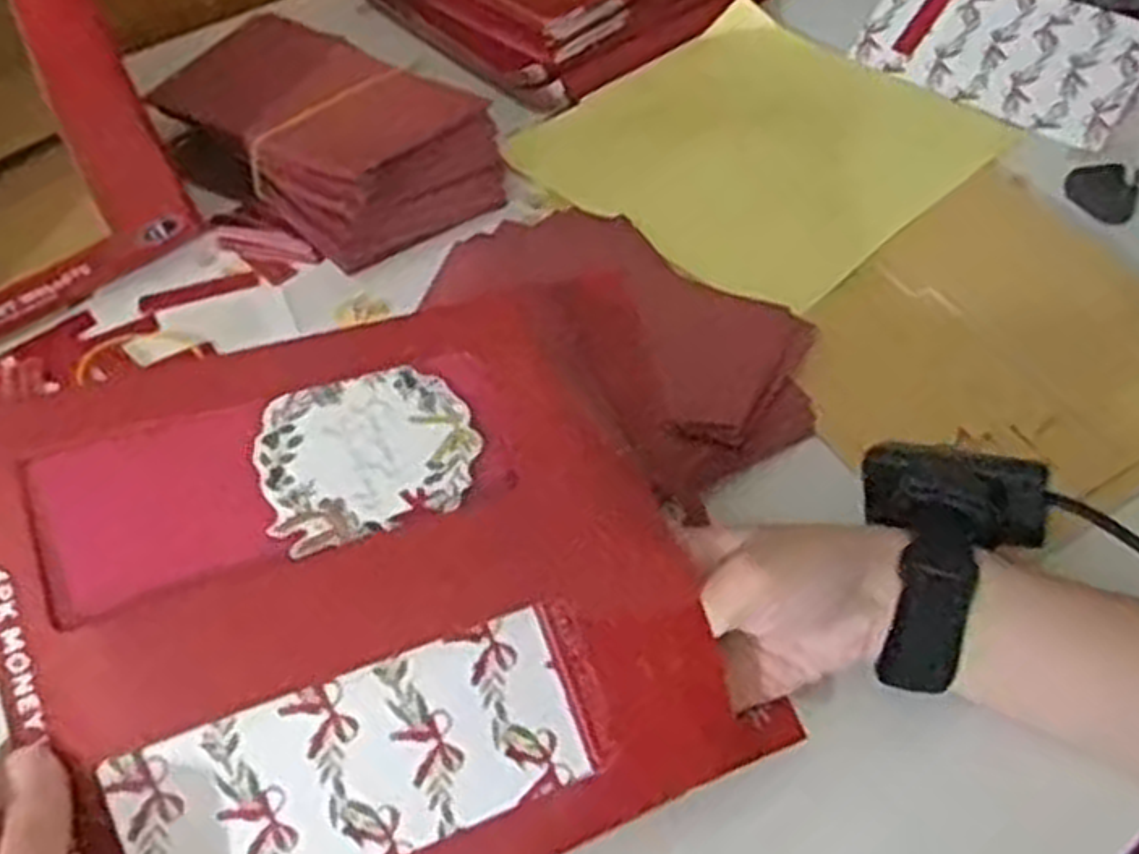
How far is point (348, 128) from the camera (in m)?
0.64
